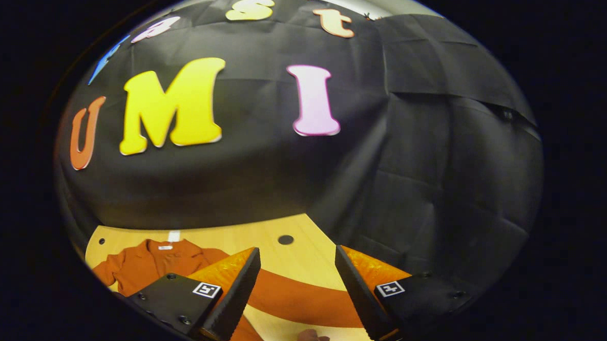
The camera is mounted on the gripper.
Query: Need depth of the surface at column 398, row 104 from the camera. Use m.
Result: 0.609 metres
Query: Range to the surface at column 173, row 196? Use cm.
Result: 40.3 centimetres
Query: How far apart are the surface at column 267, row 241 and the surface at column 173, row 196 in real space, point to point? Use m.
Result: 0.354 metres
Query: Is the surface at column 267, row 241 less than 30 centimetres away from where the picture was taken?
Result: no
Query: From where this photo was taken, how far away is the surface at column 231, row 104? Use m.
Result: 0.408 metres
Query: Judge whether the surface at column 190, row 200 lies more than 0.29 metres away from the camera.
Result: yes
